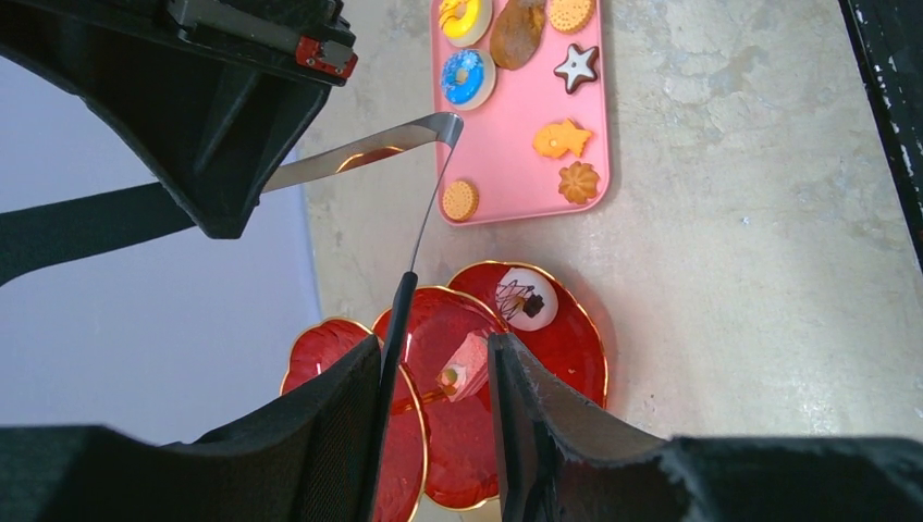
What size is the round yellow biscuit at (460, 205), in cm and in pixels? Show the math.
Physical size: about 4.8 cm
Edge pixels: (460, 181), (460, 221)
Size in pixels = 221 - 181 = 40 px
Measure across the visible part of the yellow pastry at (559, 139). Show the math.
Physical size: about 5.1 cm
Edge pixels: (540, 129), (582, 151)
Size in pixels = sqrt((582 - 540)^2 + (151 - 129)^2) = 47 px
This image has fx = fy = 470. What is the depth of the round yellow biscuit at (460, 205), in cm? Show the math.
Depth = focal length * physical size / size in pixels = 470 * 4.8 / 40 = 56.4 cm
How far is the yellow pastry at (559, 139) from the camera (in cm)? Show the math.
Depth = focal length * physical size / size in pixels = 470 * 5.1 / 47 = 51.0 cm
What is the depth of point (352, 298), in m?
0.704
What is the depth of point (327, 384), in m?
0.102
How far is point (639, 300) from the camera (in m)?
0.449
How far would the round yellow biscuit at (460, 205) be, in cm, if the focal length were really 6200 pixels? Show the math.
Depth = focal length * physical size / size in pixels = 6200 * 4.8 / 40 = 744.0 cm
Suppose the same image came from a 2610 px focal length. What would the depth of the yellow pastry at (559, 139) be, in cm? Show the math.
Depth = focal length * physical size / size in pixels = 2610 * 5.1 / 47 = 283.2 cm
